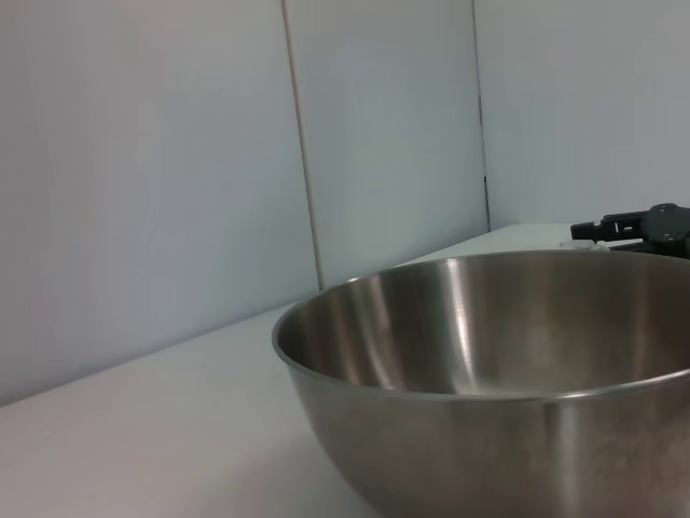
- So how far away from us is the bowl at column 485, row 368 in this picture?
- 40.6 cm
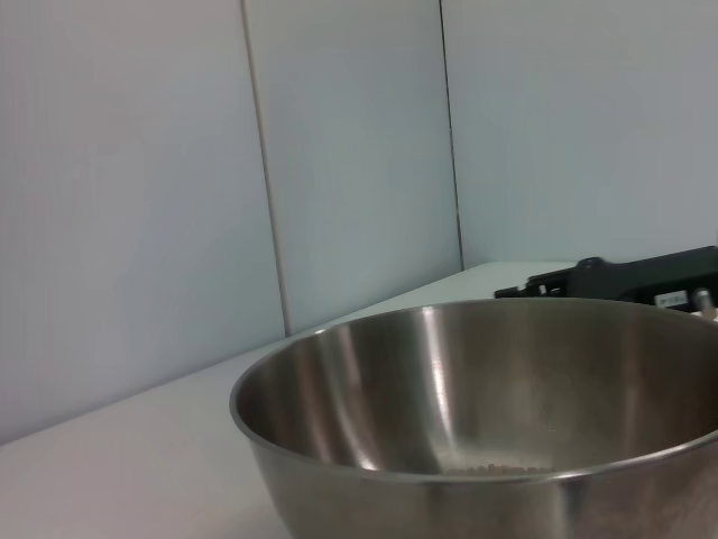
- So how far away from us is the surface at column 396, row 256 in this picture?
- 90.6 cm
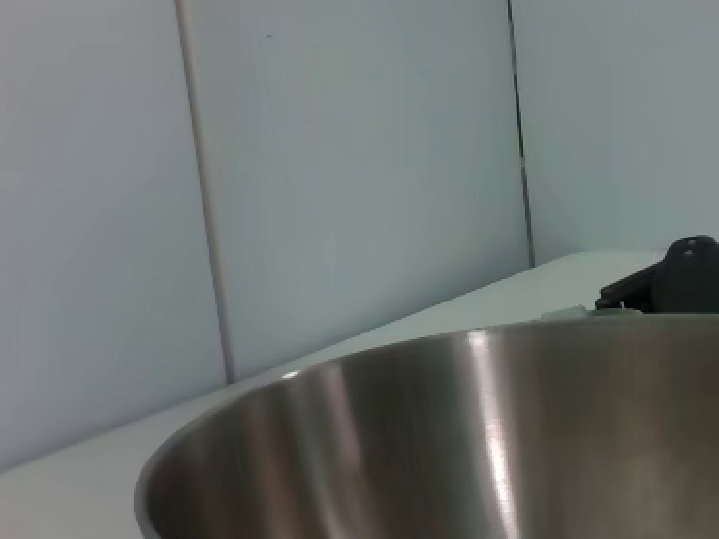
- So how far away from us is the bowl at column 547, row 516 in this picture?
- 39.1 cm
